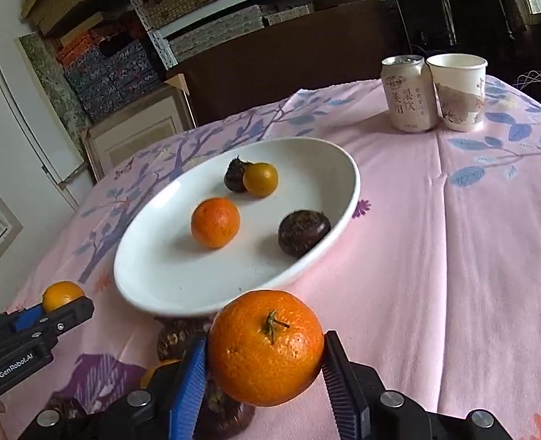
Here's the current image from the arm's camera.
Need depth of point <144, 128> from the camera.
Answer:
It's 50.1 inches away.
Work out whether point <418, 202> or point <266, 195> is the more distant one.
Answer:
It's point <266, 195>.
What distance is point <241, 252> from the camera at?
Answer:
Depth: 11.0 inches.
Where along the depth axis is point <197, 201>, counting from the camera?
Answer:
Depth: 15.0 inches.
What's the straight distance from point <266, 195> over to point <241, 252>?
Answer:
approx 3.1 inches
